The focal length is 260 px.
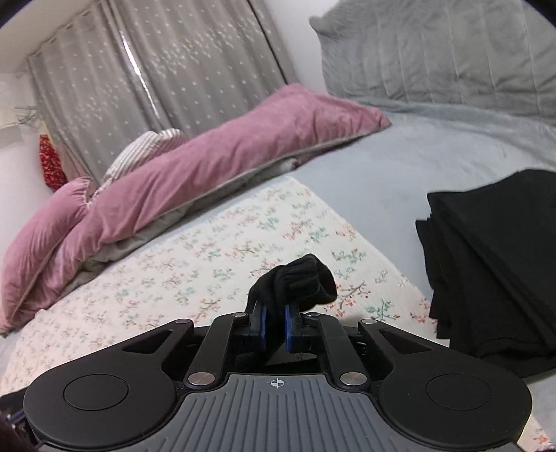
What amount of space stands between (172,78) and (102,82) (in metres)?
0.619

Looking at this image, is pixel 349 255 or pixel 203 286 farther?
pixel 203 286

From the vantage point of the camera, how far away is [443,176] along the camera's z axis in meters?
0.392

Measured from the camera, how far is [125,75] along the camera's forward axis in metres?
1.529

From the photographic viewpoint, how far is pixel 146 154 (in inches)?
37.02

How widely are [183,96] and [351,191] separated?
199.8 centimetres

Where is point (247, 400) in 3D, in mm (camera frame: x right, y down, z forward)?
(-8, 35, 50)

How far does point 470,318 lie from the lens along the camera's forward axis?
0.158 m

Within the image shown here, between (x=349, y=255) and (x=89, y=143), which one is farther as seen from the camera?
(x=89, y=143)

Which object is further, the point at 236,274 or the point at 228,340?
the point at 236,274

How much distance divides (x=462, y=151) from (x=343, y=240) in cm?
36.0

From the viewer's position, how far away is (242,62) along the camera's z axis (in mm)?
1777

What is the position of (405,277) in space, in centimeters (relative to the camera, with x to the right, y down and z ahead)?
(13.8, 4.0, 26.7)

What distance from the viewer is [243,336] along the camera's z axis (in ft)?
0.287

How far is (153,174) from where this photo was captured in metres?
0.674

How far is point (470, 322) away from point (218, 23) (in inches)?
97.44

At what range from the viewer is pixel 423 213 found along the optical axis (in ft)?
1.113

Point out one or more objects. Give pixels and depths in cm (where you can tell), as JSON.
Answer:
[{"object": "grey bedsheet", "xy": [400, 153], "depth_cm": 52.5}, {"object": "pants", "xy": [299, 282]}]
